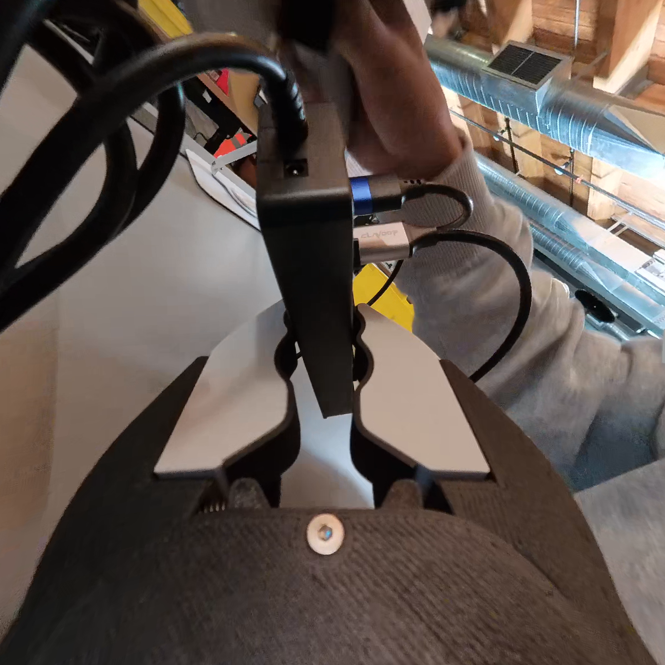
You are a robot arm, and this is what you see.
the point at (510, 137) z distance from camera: 4525 mm
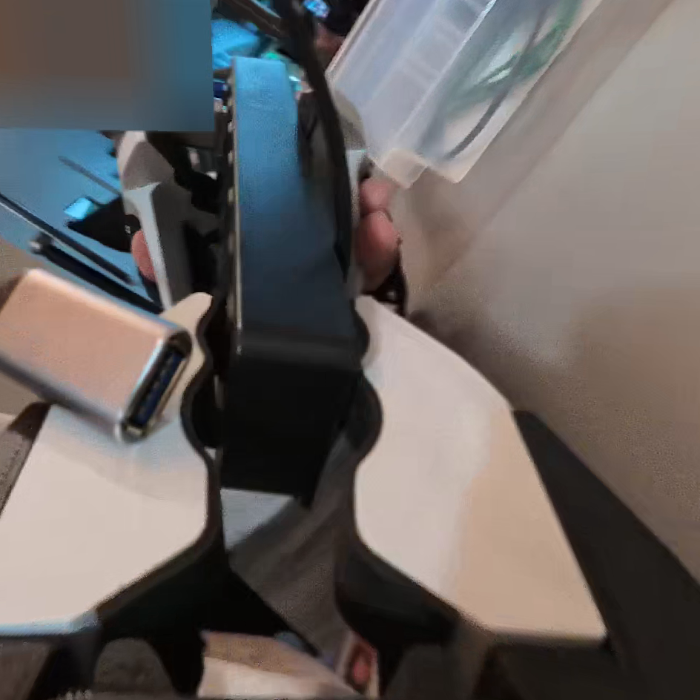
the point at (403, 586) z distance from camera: 71 mm
